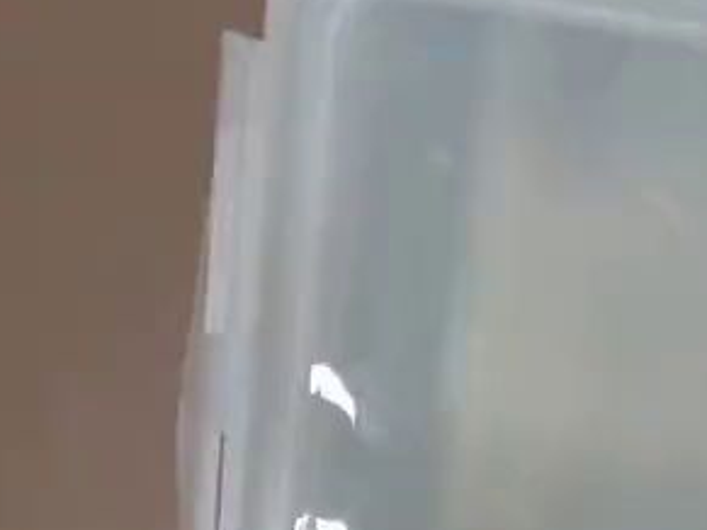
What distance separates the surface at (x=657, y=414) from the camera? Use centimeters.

23.5 cm

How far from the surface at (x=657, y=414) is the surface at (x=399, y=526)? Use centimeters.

7.5 cm

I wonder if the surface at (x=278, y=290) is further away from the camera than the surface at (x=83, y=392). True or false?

False

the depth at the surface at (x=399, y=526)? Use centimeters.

25.0 cm

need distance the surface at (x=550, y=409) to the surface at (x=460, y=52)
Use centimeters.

9.5 cm

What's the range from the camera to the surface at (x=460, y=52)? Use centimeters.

20.5 cm

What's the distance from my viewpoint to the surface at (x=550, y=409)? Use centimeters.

24.0 cm

